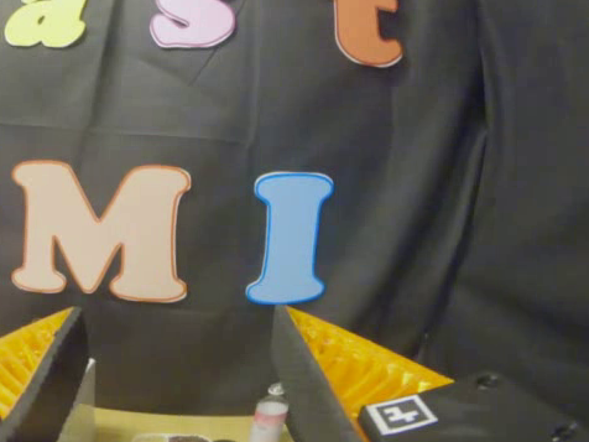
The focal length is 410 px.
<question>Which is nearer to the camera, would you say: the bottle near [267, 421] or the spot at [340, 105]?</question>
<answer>The bottle near [267, 421], I think.</answer>
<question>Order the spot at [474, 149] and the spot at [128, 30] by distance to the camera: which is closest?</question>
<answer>The spot at [128, 30] is nearer the lens.</answer>
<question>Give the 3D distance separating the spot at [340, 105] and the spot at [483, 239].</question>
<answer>About 461 millimetres.</answer>
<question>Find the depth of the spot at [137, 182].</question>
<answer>Its depth is about 732 millimetres.</answer>
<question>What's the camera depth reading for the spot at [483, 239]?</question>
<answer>It's roughly 816 millimetres from the lens.</answer>
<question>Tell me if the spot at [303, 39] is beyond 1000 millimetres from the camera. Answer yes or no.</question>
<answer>No</answer>
